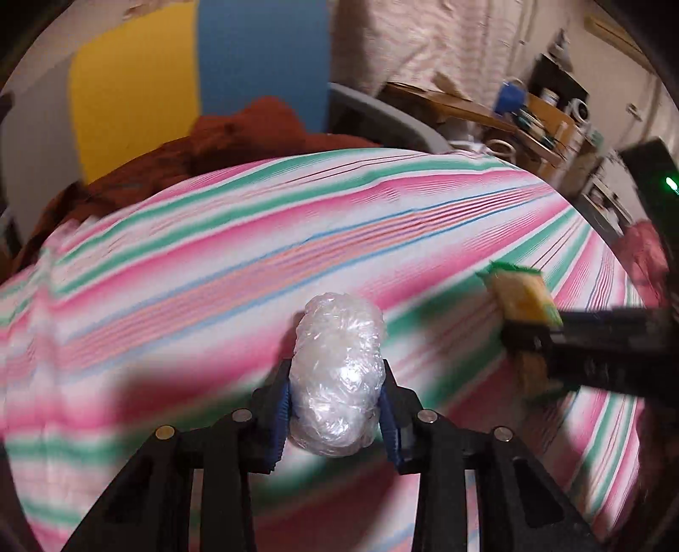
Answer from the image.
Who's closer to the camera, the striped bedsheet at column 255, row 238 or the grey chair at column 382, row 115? the striped bedsheet
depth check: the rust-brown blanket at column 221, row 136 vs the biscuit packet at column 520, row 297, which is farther the rust-brown blanket
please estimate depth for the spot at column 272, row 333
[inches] 5.5 in
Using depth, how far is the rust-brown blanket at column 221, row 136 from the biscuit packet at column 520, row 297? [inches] 14.0 in
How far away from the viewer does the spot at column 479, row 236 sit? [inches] 8.3 in
